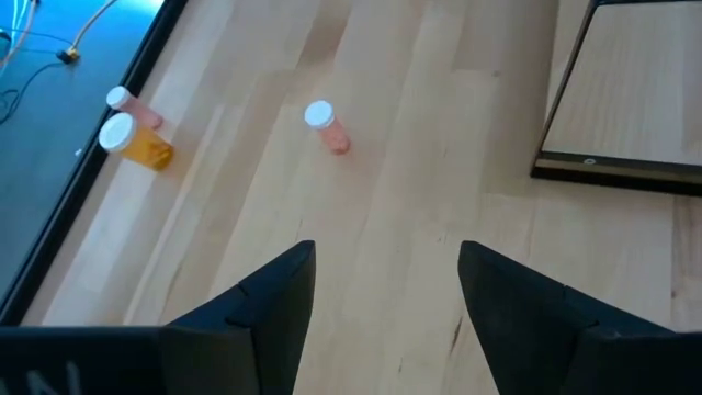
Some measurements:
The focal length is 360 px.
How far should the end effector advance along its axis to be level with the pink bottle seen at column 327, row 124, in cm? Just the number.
22.9
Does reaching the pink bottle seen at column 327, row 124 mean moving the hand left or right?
left
